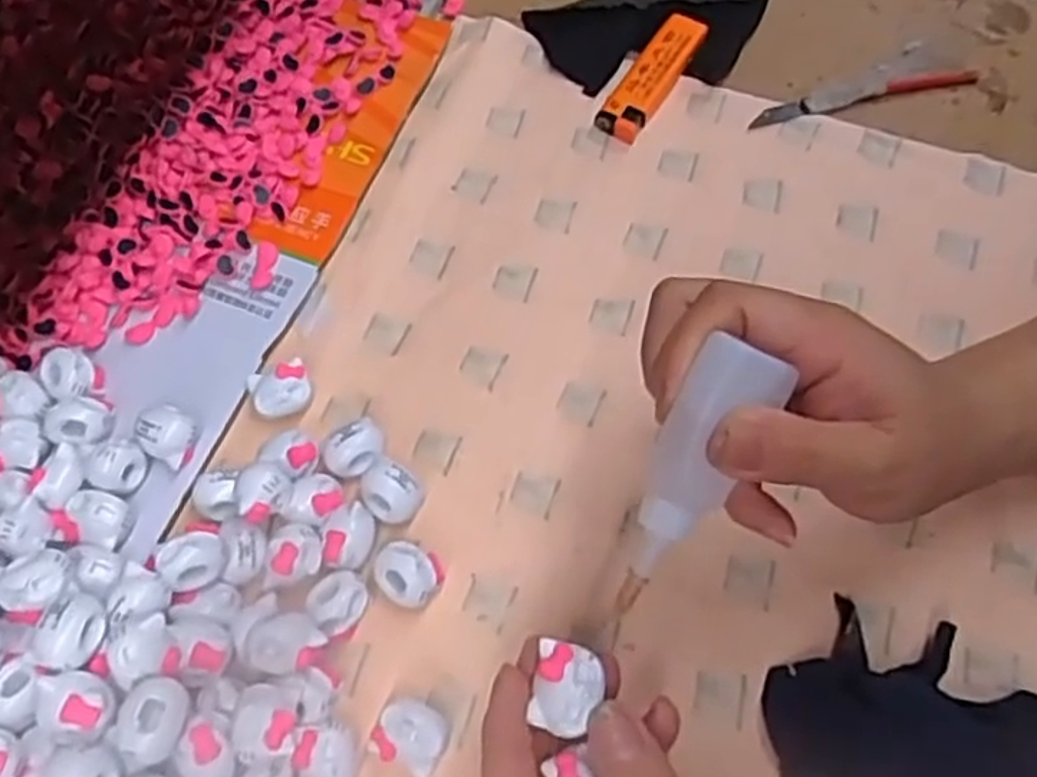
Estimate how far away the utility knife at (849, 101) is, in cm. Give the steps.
Edges: (754, 119), (977, 72)
Real span across the line of sight ~ 11.7 cm
Span in pixels = sqrt((977 - 754)**2 + (119 - 72)**2) = 228 px
Focal length ~ 960 px
Depth = focal length * real span / span in pixels = 960 * 11.7 / 228 = 49.3 cm
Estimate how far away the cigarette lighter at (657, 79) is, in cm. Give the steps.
Edges: (693, 18), (608, 135)
Real span across the line of sight ~ 7.5 cm
Span in pixels = sqrt((693 - 608)**2 + (135 - 18)**2) = 145 px
Depth = focal length * real span / span in pixels = 960 * 7.5 / 145 = 49.7 cm
